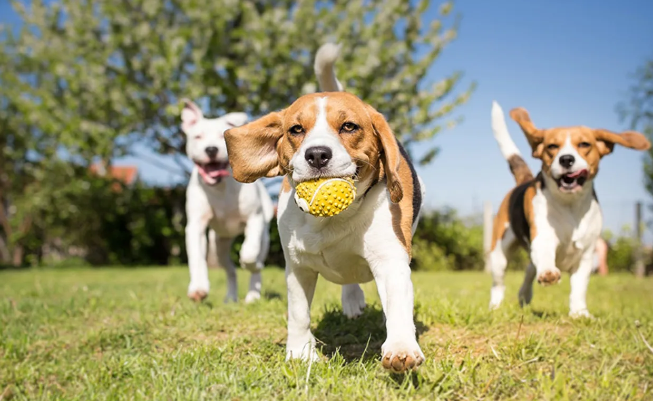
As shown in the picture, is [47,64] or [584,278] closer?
[584,278]

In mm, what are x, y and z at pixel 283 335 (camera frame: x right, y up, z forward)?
(-285, -901, 4030)

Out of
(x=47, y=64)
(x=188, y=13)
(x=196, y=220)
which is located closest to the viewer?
(x=196, y=220)

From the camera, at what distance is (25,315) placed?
17.4 ft

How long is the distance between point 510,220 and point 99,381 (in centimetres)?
402

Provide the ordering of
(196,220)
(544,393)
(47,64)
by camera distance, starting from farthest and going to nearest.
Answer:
(47,64) → (196,220) → (544,393)

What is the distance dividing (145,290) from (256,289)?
221 cm

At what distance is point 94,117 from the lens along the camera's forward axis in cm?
1561

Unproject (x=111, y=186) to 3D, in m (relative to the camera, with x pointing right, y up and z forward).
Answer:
(-6.30, 0.41, 17.80)

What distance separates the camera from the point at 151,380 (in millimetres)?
2991

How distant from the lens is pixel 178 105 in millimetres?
14548

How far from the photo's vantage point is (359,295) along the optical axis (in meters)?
4.45

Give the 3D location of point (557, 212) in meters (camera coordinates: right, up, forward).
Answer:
(1.91, -0.10, 4.94)

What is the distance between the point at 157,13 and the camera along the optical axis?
15.1m

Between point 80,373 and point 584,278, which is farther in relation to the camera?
point 584,278

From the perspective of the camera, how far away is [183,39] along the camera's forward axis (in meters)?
14.4

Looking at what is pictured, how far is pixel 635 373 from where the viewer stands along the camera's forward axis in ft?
9.70

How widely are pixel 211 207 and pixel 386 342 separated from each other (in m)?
3.66

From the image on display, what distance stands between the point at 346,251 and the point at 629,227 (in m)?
16.2

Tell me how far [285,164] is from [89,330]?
2.45 m

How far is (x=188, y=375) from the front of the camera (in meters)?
2.97

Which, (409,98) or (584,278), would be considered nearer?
(584,278)

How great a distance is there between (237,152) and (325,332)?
147 cm
